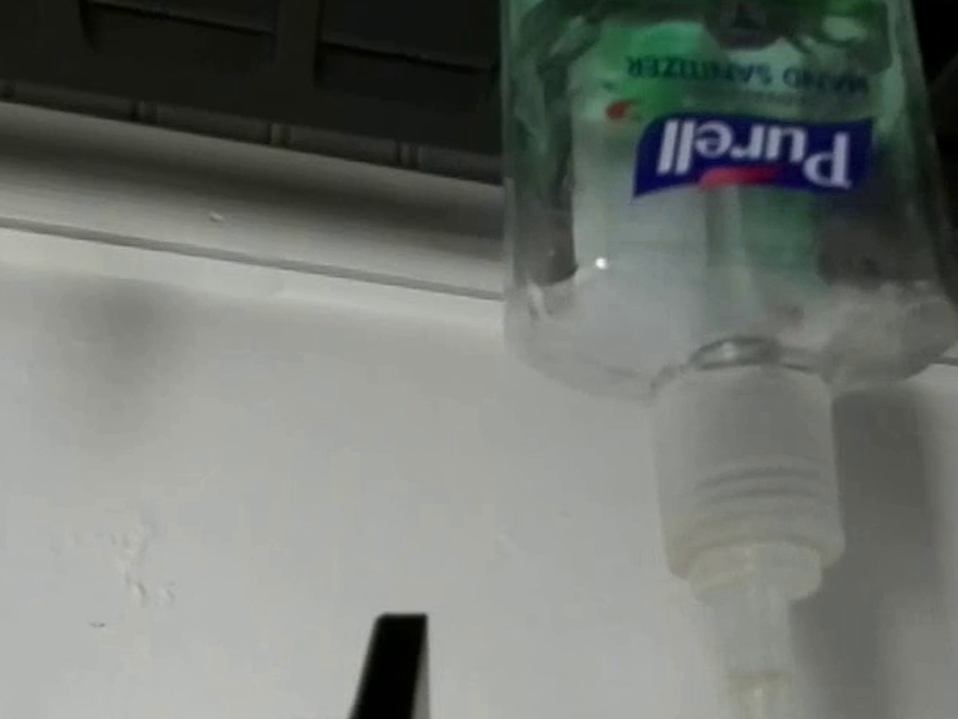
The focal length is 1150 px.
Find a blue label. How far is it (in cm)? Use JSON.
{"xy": [706, 151], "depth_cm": 19.5}
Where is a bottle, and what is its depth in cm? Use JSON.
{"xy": [734, 271], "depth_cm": 19.4}
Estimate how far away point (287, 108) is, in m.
0.28
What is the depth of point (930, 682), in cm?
38.7
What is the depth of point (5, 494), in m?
0.33
